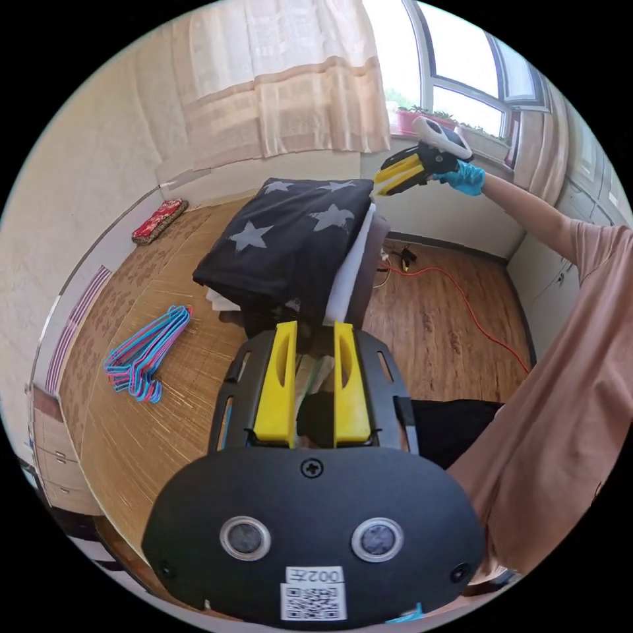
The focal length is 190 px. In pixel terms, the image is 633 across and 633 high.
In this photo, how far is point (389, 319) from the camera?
3.793 feet

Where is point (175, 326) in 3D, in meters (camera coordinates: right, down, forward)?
(-0.462, 0.013, 0.491)

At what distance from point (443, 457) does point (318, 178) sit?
1.566 metres

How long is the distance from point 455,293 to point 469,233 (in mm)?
691

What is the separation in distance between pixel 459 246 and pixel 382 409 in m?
2.057

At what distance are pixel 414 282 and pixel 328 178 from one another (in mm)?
996

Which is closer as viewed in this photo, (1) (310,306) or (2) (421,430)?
(1) (310,306)

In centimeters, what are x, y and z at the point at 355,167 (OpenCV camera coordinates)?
(24.2, -105.3, 99.9)

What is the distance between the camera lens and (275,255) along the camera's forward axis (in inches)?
10.24

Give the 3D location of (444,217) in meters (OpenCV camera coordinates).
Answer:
(1.086, -0.905, 1.262)

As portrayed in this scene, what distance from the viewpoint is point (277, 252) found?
10.31 inches

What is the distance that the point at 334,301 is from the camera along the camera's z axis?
0.244 metres

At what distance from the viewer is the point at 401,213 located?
1355mm

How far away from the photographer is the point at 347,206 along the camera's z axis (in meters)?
0.286

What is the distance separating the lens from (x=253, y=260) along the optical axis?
0.267m

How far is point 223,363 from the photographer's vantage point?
1.610 feet

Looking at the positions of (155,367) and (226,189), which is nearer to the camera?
(155,367)

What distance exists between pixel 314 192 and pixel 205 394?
22.72 inches

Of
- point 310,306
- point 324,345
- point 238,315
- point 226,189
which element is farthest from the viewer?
point 226,189

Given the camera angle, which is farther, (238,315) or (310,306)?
(238,315)

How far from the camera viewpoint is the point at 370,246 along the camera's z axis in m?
0.327

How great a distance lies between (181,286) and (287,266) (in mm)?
767

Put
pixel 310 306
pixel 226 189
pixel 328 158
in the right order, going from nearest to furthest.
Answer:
pixel 310 306 < pixel 328 158 < pixel 226 189
